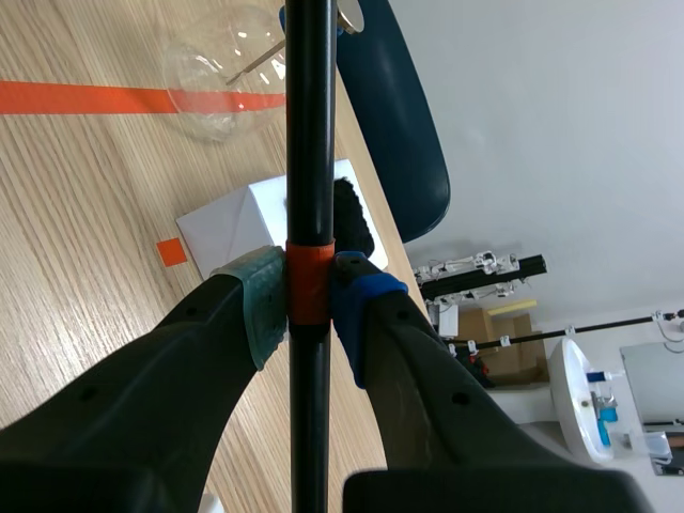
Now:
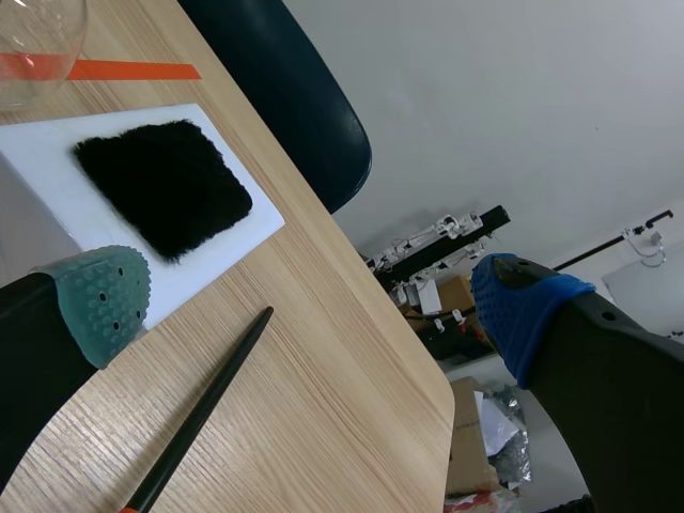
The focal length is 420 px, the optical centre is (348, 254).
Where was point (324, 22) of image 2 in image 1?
[426, 50]
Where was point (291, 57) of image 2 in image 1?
[405, 104]
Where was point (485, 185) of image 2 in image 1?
[532, 233]
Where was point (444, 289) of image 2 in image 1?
[464, 317]
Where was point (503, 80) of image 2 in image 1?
[578, 143]
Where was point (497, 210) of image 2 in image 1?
[537, 258]
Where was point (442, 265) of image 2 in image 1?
[470, 295]
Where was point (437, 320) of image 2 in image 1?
[451, 345]
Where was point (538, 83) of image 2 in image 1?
[610, 154]
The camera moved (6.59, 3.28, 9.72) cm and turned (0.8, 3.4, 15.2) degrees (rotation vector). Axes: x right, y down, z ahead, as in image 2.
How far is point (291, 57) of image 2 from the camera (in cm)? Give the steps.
In image 1: (405, 104)
Lens distortion: small
Without the rotation = (405, 104) rotated by (-0.8, -3.4, -15.2) degrees = (340, 105)
Shift in x = 340 - 291 = 49 px
Pixels from centre = 340 - 348 = -8 px
Depth = (focal length · move right - pixels from centre · move ahead) / shift = (420 · 6.59 - (-8) · 9.72) / 49 = (2767.8 - (-77.76)) / 49 = 2845.56 / 49 = 58.1 cm
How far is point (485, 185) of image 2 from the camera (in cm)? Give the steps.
In image 1: (532, 233)
Lens distortion: small
Without the rotation = (532, 233) rotated by (-0.8, -3.4, -15.2) degrees = (492, 196)
Shift in y = 196 - 185 = 11 px
Pixels from centre = 196 - 254 = -58 px
Depth = (focal length · move down - pixels from centre · move ahead) / shift = (420 · 3.28 - (-58) · 9.72) / 11 = (1377.6 - (-563.76)) / 11 = 1941.36 / 11 = 176.5 cm
